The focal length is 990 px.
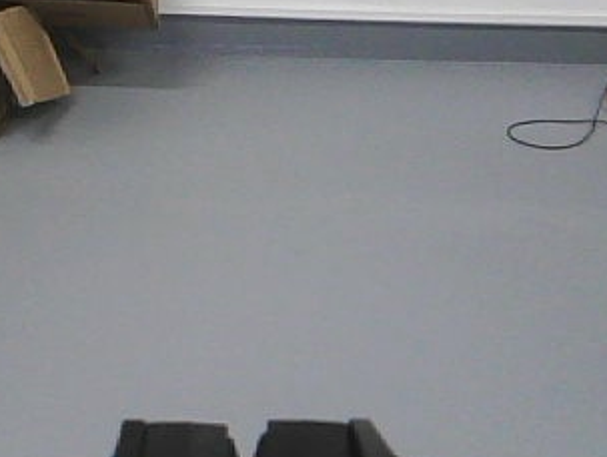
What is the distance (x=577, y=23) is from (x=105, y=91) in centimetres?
122.5

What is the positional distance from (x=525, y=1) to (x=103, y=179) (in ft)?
4.035

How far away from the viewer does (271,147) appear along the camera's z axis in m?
2.203

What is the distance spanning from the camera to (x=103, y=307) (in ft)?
5.441

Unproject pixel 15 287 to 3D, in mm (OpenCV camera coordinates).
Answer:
(-498, 102, 1696)

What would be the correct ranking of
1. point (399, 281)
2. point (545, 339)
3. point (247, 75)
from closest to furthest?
point (545, 339), point (399, 281), point (247, 75)

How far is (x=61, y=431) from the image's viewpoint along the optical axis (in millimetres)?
1402

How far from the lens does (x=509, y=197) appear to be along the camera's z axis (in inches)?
81.05

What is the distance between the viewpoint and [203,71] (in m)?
2.552

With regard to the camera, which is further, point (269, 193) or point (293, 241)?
point (269, 193)

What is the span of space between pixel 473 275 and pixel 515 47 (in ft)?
3.469

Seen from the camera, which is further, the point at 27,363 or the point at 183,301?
the point at 183,301

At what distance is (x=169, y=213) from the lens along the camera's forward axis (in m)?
1.938

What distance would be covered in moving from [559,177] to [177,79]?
0.974 m

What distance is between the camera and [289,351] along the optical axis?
1.586 metres

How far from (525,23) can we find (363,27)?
16.39 inches

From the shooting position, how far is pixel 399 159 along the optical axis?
2.175 meters

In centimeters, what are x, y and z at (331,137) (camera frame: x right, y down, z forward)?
(6.4, -20.7, 225.6)

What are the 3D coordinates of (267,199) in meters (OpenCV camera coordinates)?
(-0.072, -0.059, 2.003)

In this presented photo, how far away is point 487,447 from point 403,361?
0.208 metres

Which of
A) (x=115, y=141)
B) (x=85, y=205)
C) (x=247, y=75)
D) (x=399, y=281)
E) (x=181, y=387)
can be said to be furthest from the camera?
(x=247, y=75)

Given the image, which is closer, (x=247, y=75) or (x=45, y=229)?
(x=45, y=229)

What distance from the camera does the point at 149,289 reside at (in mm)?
1710
